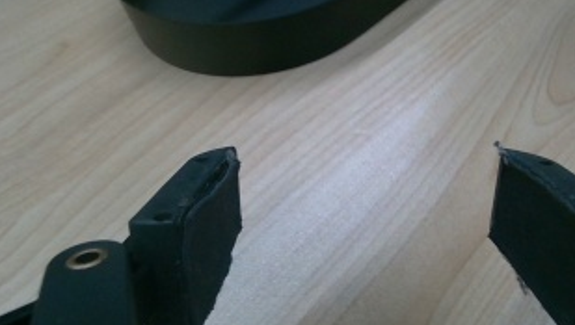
<question>Which one is less deep in the scene, the black oval tray @ (240,0) or the surface at (17,242)? Format: JSON</question>
<answer>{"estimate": "surface at (17,242)"}</answer>
<question>What distance is there between the black oval tray @ (240,0) and the surface at (43,84)? Give it in centimetres. Roughly is fine. Format: JSON</question>
<answer>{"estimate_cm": 11}</answer>
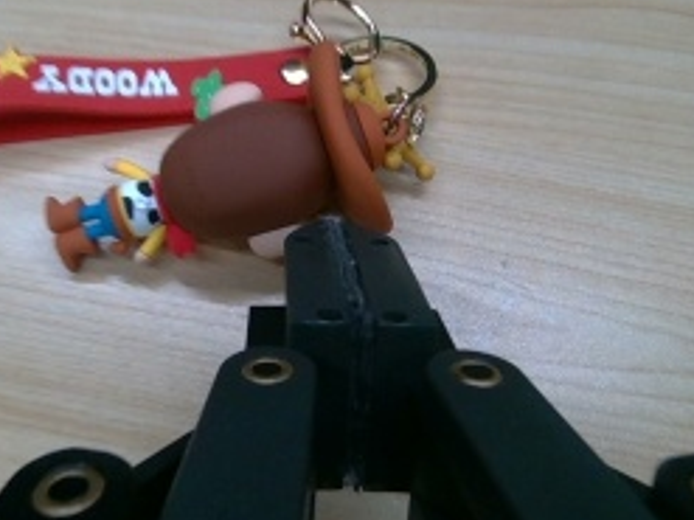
<question>Which one is less deep in the scene, the cowboy keychain @ (268,175) or the surface at (411,186)? Format: JSON</question>
<answer>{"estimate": "cowboy keychain @ (268,175)"}</answer>
<question>What distance is there between the surface at (411,186) and the cowboy keychain @ (268,175)? Give it in centimetres. Roughly is fine. Format: JSON</question>
<answer>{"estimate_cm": 4}</answer>
